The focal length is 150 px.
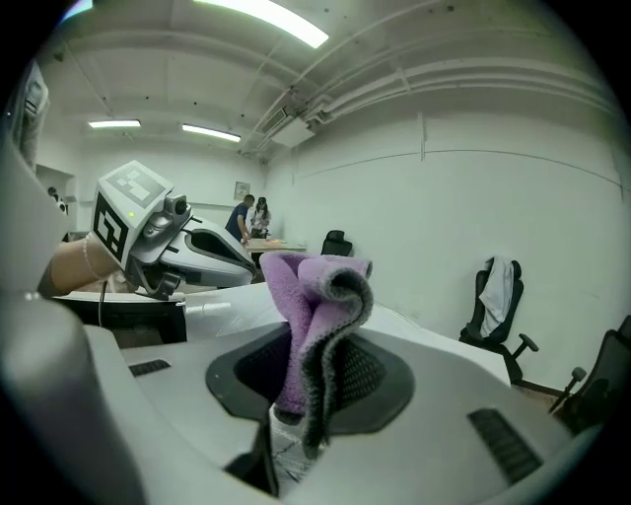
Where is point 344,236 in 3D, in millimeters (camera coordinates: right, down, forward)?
(424, -223, 2199)

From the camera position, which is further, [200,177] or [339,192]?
[200,177]

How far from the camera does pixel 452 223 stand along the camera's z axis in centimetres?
115.4

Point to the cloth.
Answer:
[315, 297]

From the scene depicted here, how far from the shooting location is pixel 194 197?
3.289m

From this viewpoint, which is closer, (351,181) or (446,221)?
(446,221)

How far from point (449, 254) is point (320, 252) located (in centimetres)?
186.1

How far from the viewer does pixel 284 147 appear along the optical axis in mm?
3557

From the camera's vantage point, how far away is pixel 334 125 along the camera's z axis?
224.7 cm

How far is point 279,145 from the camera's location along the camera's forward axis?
11.495 ft

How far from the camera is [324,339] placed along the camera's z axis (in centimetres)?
7.6

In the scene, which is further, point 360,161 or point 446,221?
point 360,161

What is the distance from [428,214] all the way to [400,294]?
95.1 cm

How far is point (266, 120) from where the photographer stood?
2.270 metres

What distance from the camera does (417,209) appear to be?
141.8 cm

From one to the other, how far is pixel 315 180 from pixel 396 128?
163.2 centimetres

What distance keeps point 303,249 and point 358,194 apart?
1.393m

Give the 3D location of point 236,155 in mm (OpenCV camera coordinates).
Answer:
(-2387, -2857, 3685)
